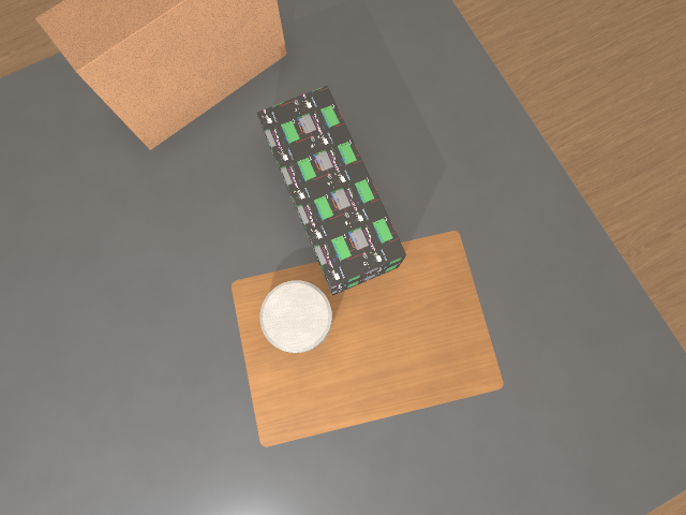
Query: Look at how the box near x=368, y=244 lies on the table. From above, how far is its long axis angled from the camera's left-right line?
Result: 67 degrees
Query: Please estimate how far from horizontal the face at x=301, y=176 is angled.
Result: 0 degrees
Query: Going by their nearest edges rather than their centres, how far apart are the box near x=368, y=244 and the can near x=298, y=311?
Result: 0.8 cm
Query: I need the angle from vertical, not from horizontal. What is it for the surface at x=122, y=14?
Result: 90 degrees
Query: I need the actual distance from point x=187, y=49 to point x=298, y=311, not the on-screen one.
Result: 32.1 cm
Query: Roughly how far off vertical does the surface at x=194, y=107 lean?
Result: 0 degrees
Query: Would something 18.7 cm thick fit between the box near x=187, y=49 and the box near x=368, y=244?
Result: no
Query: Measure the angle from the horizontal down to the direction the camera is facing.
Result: 78 degrees
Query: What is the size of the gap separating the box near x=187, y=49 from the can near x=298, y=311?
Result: 25.8 cm
